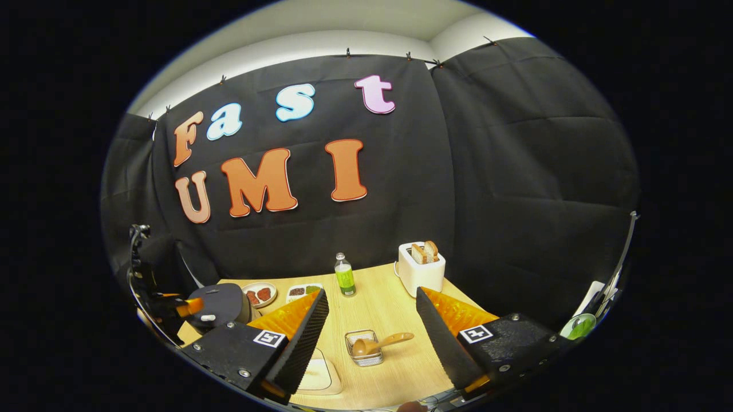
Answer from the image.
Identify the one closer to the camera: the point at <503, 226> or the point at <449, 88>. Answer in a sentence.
That would be the point at <503, 226>.
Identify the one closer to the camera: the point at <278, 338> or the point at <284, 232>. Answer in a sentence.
That would be the point at <278, 338>.
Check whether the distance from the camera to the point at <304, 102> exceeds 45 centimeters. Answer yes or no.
Yes
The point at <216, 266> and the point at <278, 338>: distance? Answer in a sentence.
They're about 116.5 centimeters apart.
